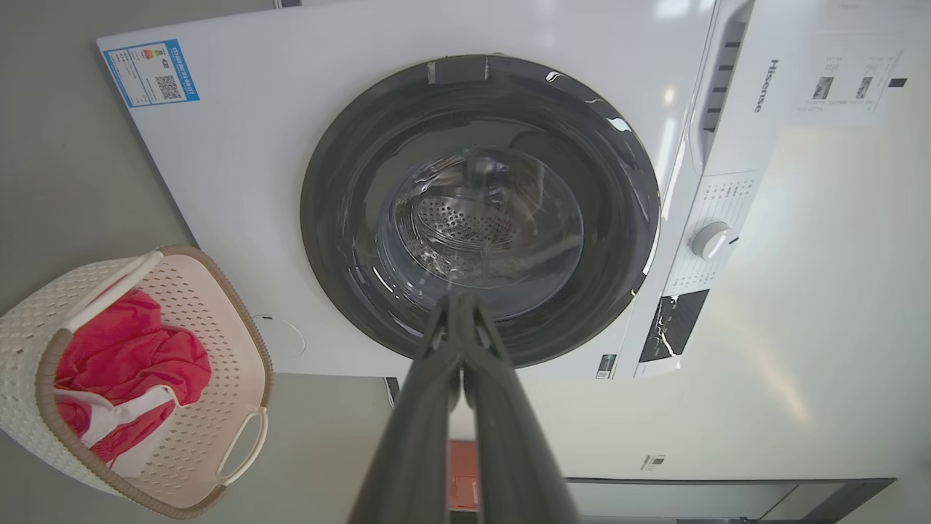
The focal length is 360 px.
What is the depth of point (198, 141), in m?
0.469
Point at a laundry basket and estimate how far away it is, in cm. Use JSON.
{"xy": [179, 486], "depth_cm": 42.3}
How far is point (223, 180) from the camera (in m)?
0.499
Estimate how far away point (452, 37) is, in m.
0.388
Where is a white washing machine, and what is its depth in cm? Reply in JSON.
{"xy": [418, 150], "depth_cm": 47.7}
